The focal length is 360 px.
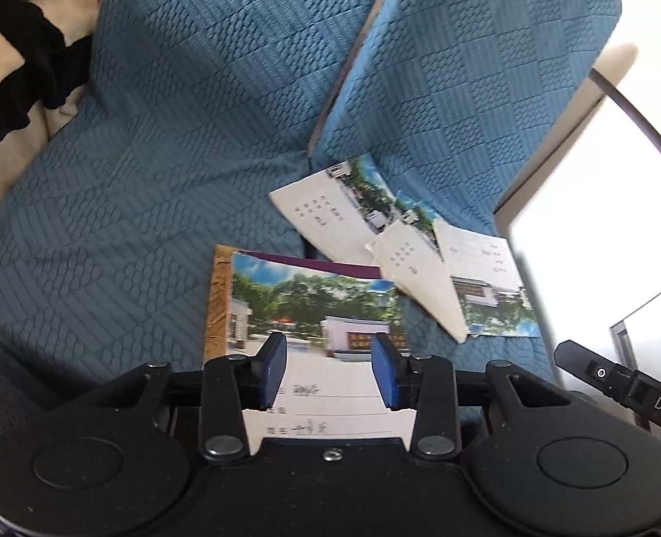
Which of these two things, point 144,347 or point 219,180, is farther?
point 219,180

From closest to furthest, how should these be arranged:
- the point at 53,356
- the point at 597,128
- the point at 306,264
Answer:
1. the point at 53,356
2. the point at 306,264
3. the point at 597,128

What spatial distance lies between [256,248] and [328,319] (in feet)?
0.382

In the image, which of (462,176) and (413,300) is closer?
(413,300)

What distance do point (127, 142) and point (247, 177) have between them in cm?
17.0

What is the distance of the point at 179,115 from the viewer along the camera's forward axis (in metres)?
0.439

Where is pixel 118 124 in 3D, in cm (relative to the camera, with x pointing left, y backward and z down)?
(28.7, -40.0, -19.2)

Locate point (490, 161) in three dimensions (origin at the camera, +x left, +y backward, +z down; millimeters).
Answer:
(-271, -551, -179)

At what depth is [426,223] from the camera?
1.770 feet

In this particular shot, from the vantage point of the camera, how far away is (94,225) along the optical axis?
0.314 m

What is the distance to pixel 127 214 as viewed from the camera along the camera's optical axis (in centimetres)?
33.8

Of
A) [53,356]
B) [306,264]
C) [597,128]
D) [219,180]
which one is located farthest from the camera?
[597,128]

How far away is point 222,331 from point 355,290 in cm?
14.0

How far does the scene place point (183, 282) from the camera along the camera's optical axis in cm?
32.6

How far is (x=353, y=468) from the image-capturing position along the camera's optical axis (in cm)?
5.6

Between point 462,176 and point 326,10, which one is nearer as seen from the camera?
point 326,10

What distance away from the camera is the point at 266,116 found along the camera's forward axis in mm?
467

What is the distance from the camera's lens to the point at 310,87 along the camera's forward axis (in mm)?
439

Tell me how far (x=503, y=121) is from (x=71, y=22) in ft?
2.127

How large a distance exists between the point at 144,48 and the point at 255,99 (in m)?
0.179

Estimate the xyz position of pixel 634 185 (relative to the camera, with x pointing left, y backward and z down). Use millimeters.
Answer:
(-502, -427, -131)

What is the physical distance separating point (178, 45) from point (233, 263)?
0.317 meters

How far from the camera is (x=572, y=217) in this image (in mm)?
552
